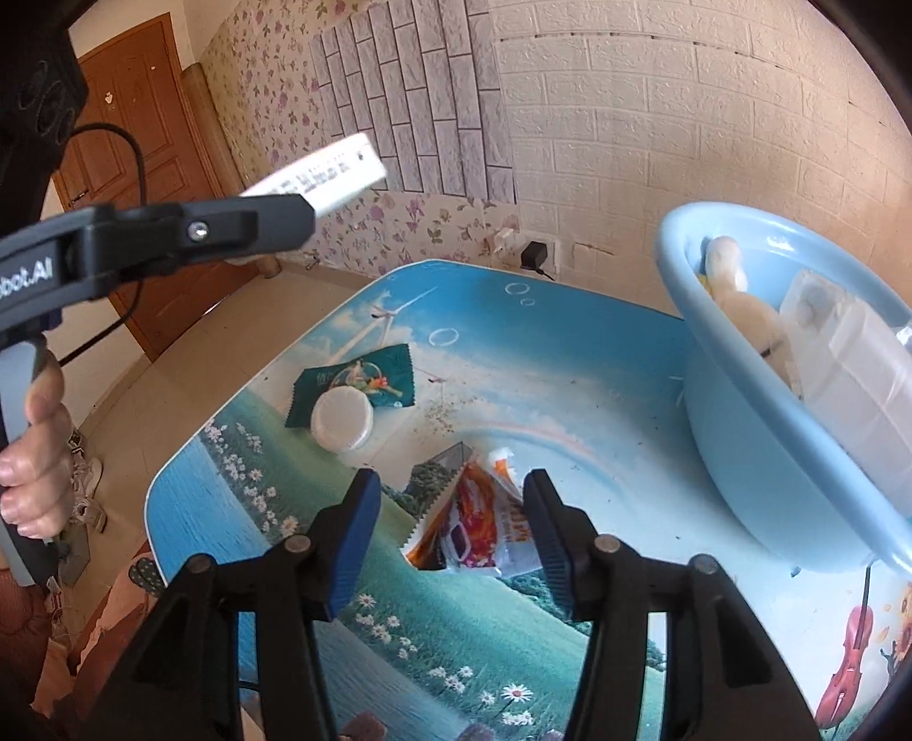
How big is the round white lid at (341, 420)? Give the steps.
Real span ≈ 3.8 cm
Edge pixels: (337, 453), (346, 386)
Span in the image = √((346 - 337)² + (453 - 386)²) = 68 px
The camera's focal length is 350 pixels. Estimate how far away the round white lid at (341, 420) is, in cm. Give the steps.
Depth = focal length × real span / span in the image = 350 × 3.8 / 68 = 19.6 cm
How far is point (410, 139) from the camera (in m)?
0.745
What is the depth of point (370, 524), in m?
0.100
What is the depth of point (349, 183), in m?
0.101
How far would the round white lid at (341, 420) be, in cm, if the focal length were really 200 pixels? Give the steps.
Depth = focal length × real span / span in the image = 200 × 3.8 / 68 = 11.2 cm
